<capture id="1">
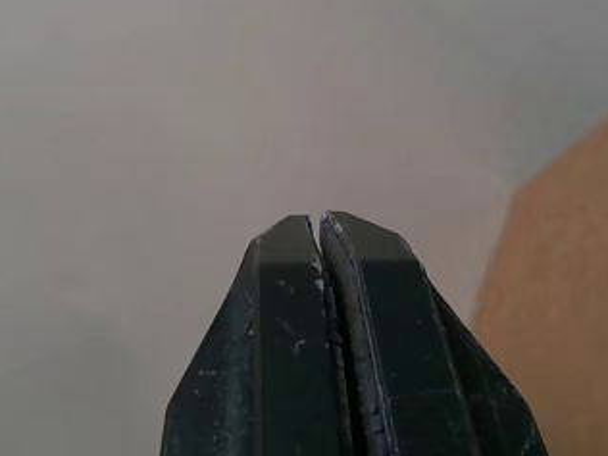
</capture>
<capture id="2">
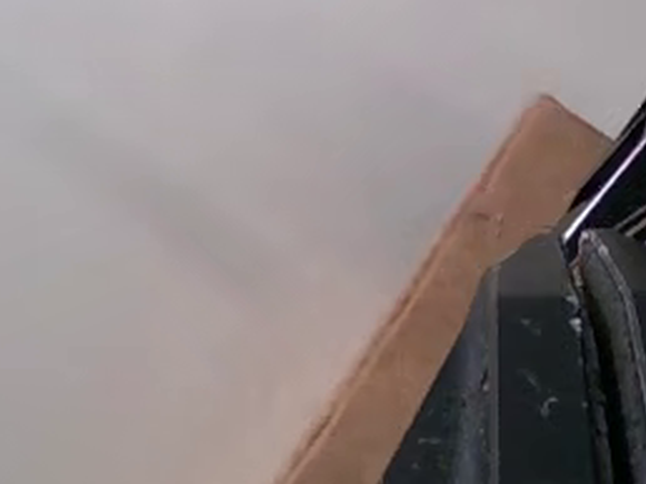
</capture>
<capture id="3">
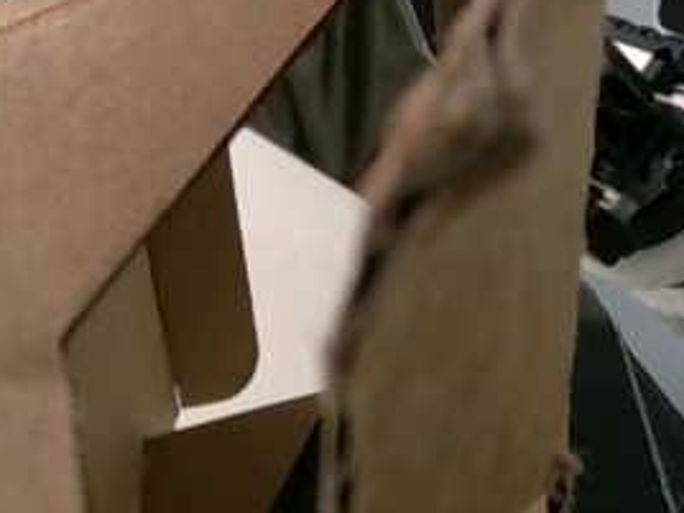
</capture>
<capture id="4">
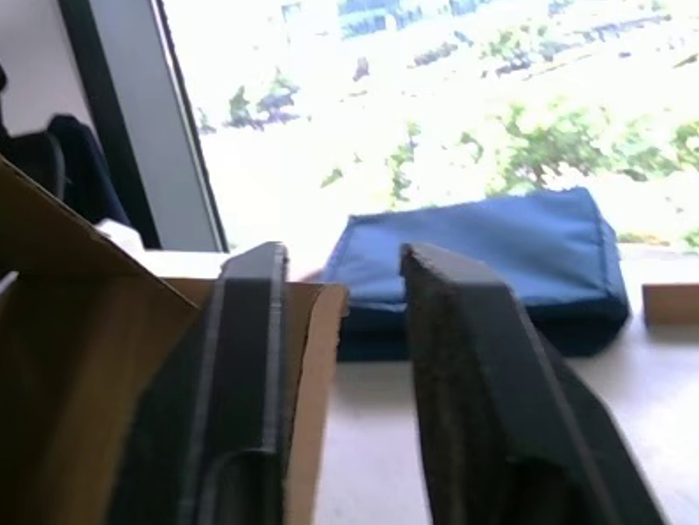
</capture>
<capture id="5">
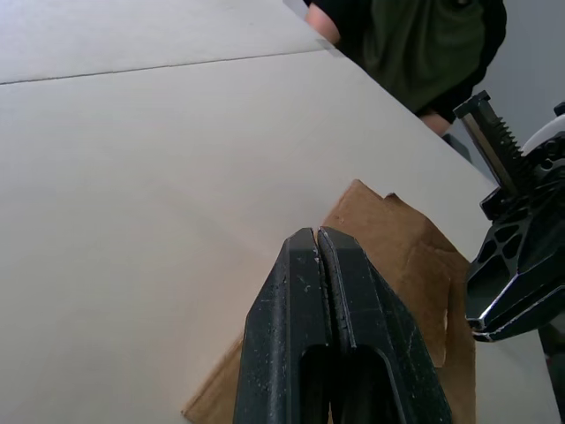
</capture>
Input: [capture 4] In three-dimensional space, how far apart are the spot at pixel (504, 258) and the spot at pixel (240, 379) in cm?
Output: 49.5 centimeters
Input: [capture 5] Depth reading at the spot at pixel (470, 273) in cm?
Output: 12.1 centimeters
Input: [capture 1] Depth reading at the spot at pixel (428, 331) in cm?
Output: 6.9 centimeters
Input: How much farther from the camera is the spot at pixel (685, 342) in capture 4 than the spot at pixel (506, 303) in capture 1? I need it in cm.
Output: 29.7 centimeters
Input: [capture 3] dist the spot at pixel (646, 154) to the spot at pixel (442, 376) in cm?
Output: 24.8 centimeters
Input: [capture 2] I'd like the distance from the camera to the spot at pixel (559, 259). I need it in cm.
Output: 8.5 centimeters
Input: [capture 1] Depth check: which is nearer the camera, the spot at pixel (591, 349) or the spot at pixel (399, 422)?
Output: the spot at pixel (399, 422)
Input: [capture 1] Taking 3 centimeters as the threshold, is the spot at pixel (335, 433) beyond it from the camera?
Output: yes
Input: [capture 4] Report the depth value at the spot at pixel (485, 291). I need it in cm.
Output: 8.0 centimeters
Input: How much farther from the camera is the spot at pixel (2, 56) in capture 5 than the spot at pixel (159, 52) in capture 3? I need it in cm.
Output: 11.7 centimeters
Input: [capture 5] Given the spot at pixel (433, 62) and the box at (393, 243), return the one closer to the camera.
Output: the box at (393, 243)
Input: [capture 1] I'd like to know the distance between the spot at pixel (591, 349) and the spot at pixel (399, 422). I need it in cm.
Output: 6.4 centimeters
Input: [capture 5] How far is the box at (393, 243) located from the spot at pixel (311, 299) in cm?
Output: 7.5 centimeters
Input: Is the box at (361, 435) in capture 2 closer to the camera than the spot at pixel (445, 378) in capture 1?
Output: no
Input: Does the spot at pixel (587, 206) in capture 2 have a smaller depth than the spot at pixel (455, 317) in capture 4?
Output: no
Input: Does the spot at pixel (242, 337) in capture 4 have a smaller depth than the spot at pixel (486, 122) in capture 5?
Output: yes
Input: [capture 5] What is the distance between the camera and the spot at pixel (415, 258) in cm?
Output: 13.2 centimeters
